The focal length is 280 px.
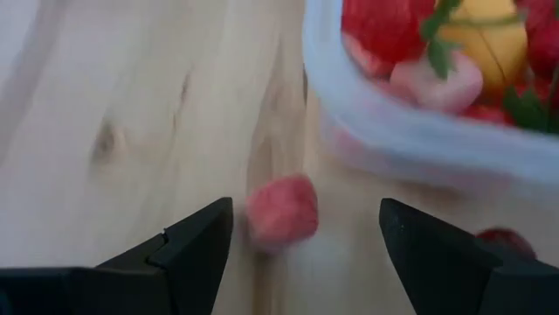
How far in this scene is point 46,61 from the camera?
12.7 centimetres

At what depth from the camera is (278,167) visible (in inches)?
4.83

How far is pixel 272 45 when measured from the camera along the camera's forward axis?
14.3 centimetres

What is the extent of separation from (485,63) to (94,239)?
16.9cm

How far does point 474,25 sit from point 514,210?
8.3 centimetres

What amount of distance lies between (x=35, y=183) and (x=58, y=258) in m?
0.032

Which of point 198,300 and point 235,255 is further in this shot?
point 235,255

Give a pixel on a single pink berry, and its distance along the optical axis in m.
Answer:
(281,213), 0.095 m

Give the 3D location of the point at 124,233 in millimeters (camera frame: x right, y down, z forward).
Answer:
(-61, 28, 108)

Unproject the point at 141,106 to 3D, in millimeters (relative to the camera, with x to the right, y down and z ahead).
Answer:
(-62, -24, 125)

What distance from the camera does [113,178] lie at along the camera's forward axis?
0.114m

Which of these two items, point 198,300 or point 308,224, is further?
point 308,224

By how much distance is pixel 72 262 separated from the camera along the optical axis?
103 millimetres

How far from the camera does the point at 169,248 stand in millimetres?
65

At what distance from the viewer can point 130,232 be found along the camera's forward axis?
10.8cm

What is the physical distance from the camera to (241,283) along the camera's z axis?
0.107 m

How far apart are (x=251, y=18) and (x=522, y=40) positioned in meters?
0.120
